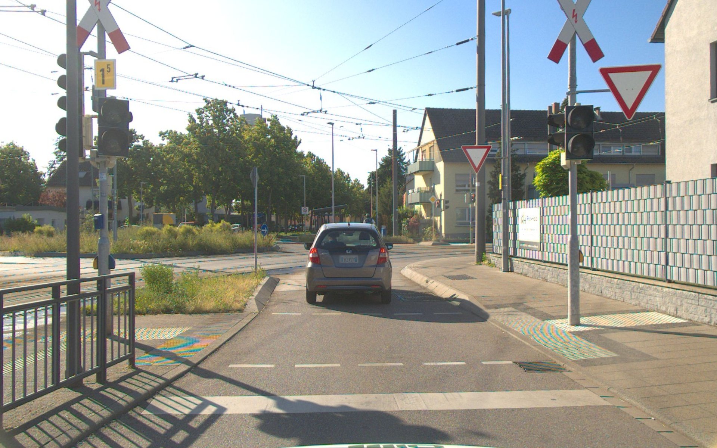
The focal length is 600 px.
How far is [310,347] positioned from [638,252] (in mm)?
5969

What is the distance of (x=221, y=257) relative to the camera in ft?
85.0

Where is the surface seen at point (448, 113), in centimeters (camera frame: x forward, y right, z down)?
(5720, 796, -964)

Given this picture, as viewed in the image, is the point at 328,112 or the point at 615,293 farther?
the point at 328,112

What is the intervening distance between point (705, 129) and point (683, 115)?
0.98 m

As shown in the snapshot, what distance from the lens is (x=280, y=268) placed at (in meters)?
20.7

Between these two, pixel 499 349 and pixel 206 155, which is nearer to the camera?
pixel 499 349

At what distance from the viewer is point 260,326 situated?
9097 millimetres

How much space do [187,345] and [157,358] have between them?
813 mm

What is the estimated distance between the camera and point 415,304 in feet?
38.6

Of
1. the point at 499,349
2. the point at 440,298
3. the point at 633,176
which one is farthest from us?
the point at 633,176

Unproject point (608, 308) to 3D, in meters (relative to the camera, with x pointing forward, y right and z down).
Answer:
(9.84, 3.99, 1.37)

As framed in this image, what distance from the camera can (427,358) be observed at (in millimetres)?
7046

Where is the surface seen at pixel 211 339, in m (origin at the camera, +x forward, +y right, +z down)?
(7.97, -2.02, 1.51)

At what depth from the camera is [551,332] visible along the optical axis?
27.4ft

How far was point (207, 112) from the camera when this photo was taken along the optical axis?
59.7 metres

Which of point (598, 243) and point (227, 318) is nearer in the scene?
point (227, 318)

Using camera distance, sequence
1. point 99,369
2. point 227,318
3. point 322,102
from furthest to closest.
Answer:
point 322,102 → point 227,318 → point 99,369

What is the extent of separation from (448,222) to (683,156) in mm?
35623

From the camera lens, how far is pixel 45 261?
2252cm

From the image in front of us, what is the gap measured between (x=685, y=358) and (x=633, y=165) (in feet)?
173

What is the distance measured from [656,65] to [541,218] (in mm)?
6305

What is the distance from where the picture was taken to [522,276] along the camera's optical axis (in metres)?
15.0
